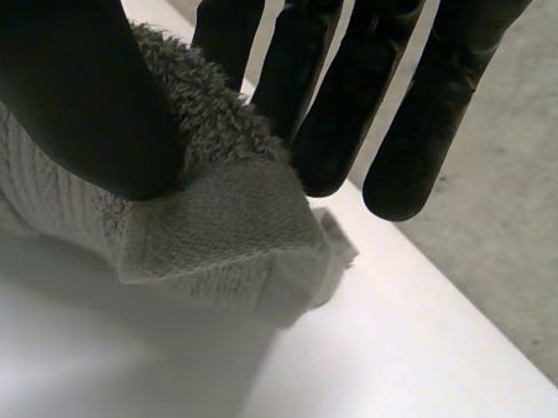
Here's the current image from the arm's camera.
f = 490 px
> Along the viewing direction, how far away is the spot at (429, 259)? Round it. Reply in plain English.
In camera coordinates, the spot at (429, 259) has a depth of 0.58 m.
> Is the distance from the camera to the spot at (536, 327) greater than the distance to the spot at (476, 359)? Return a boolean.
True
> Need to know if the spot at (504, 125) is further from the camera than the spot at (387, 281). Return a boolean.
True
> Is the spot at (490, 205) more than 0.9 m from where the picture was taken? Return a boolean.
False
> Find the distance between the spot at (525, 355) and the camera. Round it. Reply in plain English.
Looking through the camera, the spot at (525, 355) is about 0.53 m away.
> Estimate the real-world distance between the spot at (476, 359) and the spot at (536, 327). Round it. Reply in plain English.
The segment joining the spot at (476, 359) and the spot at (536, 327) has a length of 0.11 m.
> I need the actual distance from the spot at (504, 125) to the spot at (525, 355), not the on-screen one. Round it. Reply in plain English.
The 3D distance between the spot at (504, 125) and the spot at (525, 355) comes to 0.24 m.
